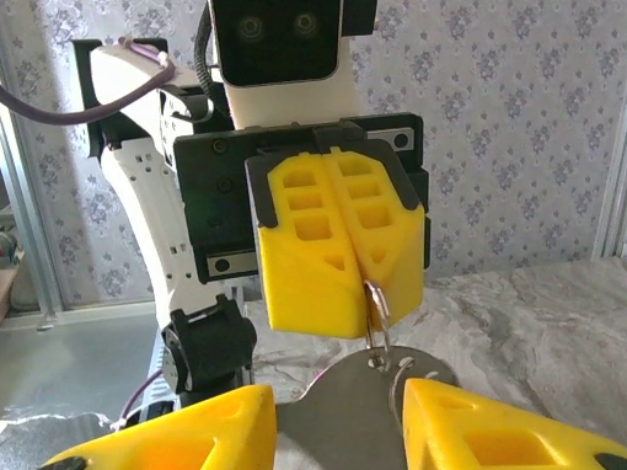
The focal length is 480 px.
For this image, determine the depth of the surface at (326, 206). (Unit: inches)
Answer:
5.7 inches from the camera.
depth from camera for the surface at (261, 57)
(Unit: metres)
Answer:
0.166 metres, roughly.
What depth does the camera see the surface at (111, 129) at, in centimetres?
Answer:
Roughly 48.9 centimetres.
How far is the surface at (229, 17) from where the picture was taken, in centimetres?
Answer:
The camera is 15.4 centimetres from the surface at (229, 17).
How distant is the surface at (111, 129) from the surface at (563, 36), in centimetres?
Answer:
Roughly 72.2 centimetres.
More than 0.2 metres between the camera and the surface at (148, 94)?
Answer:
Yes.
